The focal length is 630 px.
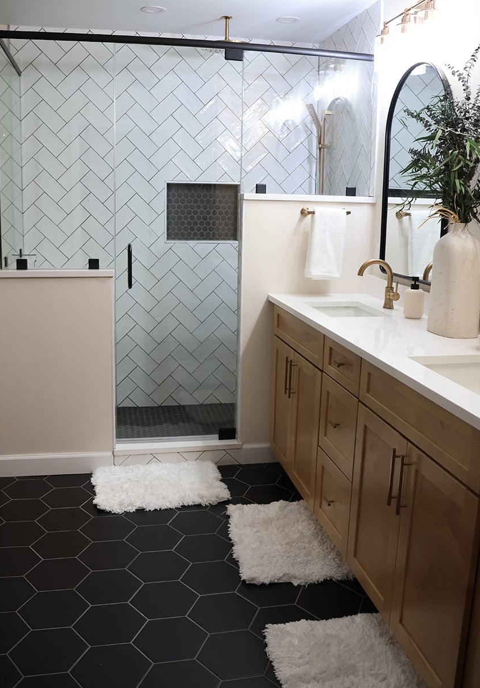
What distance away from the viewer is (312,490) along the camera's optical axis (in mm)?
2594

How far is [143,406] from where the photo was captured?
10.9 feet

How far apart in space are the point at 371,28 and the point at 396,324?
5.34 ft

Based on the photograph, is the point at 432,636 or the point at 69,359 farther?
the point at 69,359

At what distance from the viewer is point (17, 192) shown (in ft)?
9.78

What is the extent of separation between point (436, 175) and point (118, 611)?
185 centimetres

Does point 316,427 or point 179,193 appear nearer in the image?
point 316,427

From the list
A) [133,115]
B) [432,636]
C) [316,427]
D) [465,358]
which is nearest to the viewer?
[432,636]

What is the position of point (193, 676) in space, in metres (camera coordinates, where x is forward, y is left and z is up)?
(1.84, 0.13, -0.96)

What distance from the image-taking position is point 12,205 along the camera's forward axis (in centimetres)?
299

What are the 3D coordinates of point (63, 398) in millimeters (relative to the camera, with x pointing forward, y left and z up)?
(3180, 883, -273)

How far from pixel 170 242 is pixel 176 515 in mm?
1303

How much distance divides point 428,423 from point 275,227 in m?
1.81

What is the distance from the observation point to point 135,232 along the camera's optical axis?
3.10 meters

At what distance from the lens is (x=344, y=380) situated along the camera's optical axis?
2223 mm

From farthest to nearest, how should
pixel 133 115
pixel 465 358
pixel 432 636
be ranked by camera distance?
pixel 133 115 → pixel 465 358 → pixel 432 636

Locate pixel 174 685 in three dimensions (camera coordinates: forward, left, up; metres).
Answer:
(1.80, 0.19, -0.97)

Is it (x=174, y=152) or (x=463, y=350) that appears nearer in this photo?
(x=463, y=350)

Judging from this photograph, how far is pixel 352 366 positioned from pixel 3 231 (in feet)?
6.03

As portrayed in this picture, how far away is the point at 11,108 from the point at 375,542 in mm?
2459

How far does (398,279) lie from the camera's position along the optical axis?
286cm

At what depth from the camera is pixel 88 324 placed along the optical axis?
314 cm

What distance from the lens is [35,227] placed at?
9.85ft
